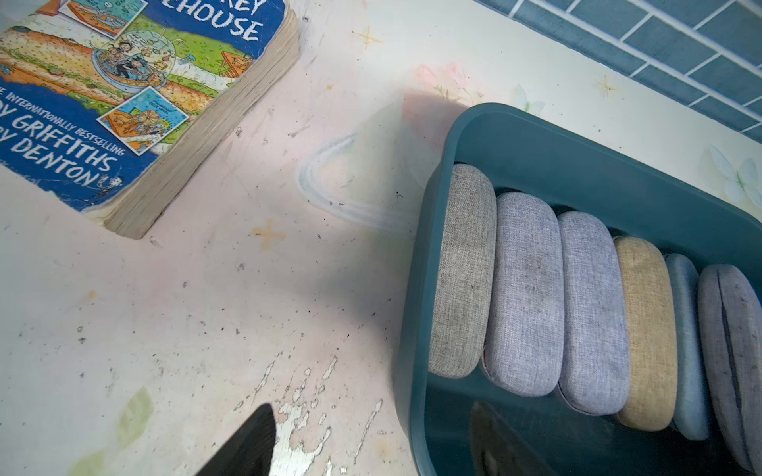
Which side of the frame should the arm head for if it wants to touch the book @ [131, 81]: left or right? Return JSON.
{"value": "left"}
Suppose the picture is shown in a mirror. Does the dark teal storage box @ [535, 159] then appear on the right? Return JSON.
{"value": "no"}
If the camera pans left, will the dark teal storage box @ [535, 159] drift toward the middle of the frame? Return JSON.
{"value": "no"}
